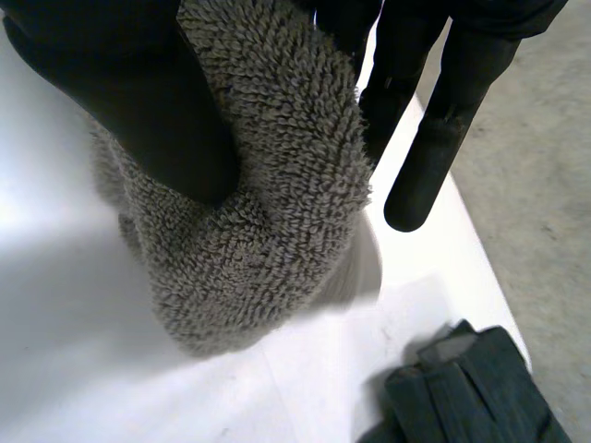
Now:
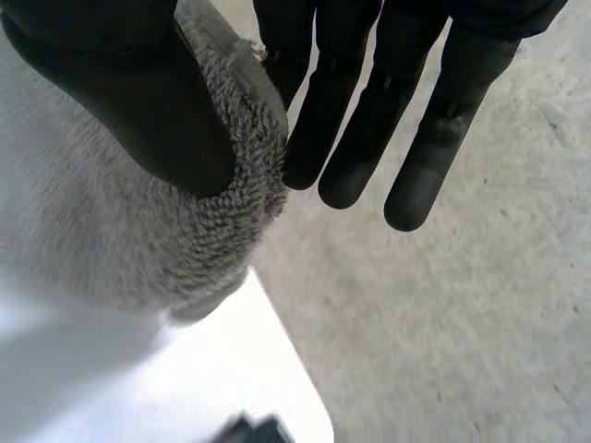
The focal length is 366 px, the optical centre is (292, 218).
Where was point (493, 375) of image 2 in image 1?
out of view
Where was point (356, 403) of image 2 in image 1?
[566, 342]
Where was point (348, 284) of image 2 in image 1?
[580, 211]
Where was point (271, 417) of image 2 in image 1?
[498, 326]
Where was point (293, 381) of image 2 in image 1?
[494, 305]
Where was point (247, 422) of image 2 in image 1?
[469, 326]
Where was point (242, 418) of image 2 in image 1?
[464, 323]
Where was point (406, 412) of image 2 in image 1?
out of view
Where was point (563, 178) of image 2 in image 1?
out of view
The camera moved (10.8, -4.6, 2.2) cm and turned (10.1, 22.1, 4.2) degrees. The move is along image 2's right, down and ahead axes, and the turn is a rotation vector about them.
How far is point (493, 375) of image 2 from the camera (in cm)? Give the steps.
In image 1: out of view, so can't triangulate
Depth: about 60.0 cm
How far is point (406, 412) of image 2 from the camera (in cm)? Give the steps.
In image 1: out of view, so can't triangulate
Depth: about 65.7 cm
